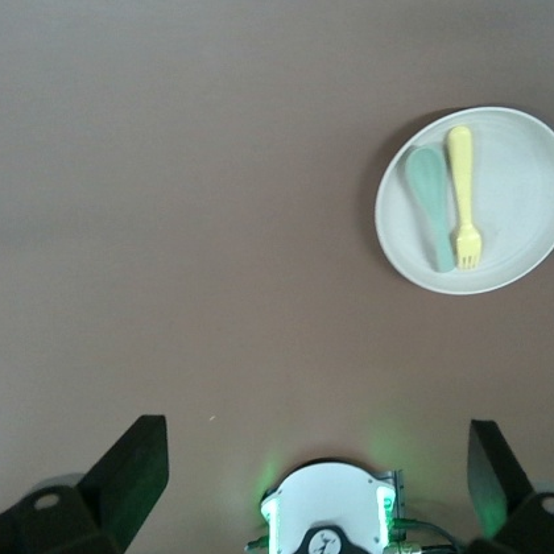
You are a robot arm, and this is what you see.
Question: how far do the fingers have to go forward to get to the spoon
In inches, please. Number only.
Answer: 13.9

Question: how much do i slide the jaws over and up or down so they're lined up on the fork
In inches, please. Number only. Count left and down as positive.
Answer: (-4.8, -3.8)

Question: fingers to the plate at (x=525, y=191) how far
In inches, please. Number only.
Answer: 16.7

